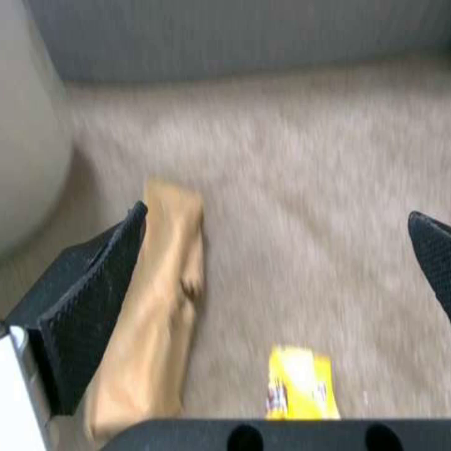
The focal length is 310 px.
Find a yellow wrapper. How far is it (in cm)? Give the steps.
Location: (300, 383)
Opposite edges: (268, 383), (332, 383)
Span in pixels = 332 - 268 = 64 px
Actual span ≈ 5.6 cm
Distance from the camera = focal length · actual span / span in pixels = 310 · 5.6 / 64 = 27.1 cm
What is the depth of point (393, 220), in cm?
37.8
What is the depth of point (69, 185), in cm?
36.7
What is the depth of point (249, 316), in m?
0.31
